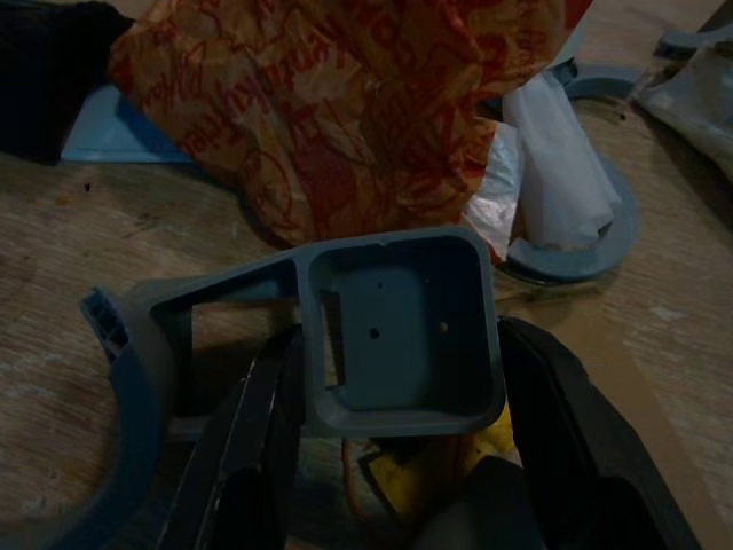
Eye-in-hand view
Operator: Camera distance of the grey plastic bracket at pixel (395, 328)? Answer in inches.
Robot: The camera is 4.6 in from the grey plastic bracket at pixel (395, 328).
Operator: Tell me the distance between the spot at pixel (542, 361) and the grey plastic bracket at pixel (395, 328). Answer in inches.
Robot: Just about 1.6 in.
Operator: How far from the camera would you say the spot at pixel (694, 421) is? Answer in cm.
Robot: It's about 13.9 cm away.
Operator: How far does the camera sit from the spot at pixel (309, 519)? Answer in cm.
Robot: It's 12.1 cm away.
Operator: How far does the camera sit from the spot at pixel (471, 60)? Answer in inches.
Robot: Estimated at 4.2 in.
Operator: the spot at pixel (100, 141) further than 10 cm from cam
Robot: Yes.
